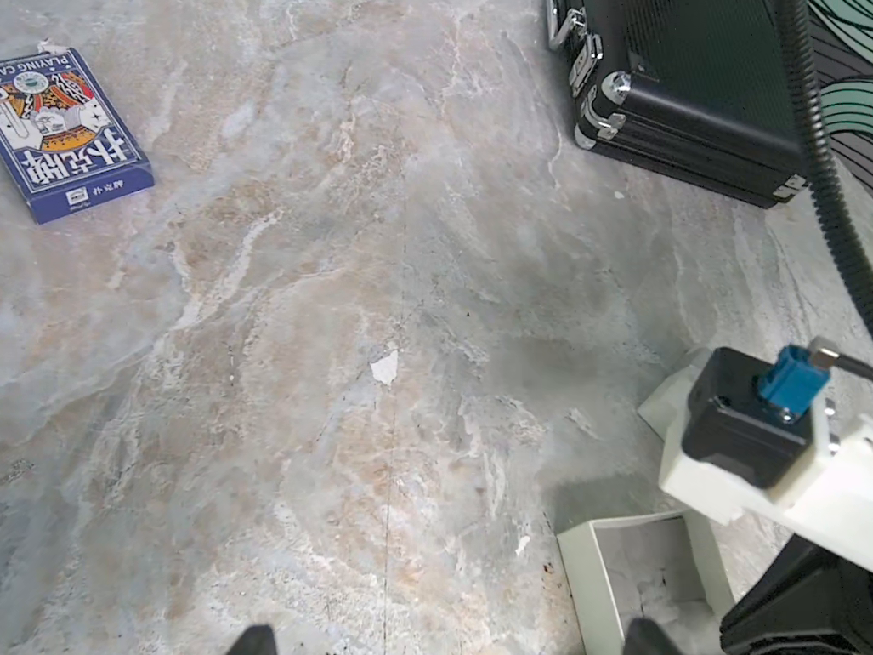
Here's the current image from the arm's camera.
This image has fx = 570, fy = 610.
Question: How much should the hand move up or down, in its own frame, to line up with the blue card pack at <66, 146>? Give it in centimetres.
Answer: Up 2.7 centimetres.

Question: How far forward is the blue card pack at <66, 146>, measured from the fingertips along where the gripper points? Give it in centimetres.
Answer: Roughly 24.0 centimetres.

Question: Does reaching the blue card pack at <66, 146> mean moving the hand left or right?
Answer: Left.

